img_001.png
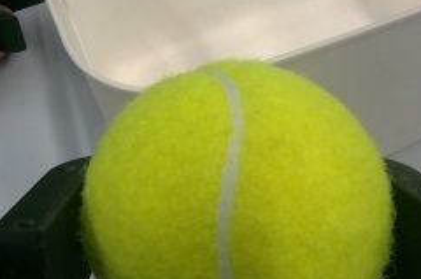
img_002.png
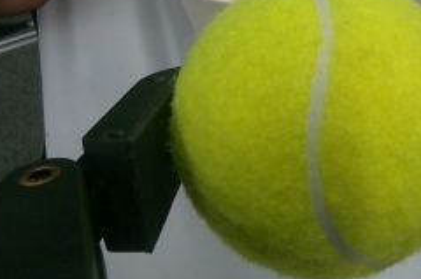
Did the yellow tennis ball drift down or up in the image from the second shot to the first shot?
Down
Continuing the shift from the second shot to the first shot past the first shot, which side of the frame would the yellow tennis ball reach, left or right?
Left
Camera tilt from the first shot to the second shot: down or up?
Down
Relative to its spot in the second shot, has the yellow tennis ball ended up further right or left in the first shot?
Left
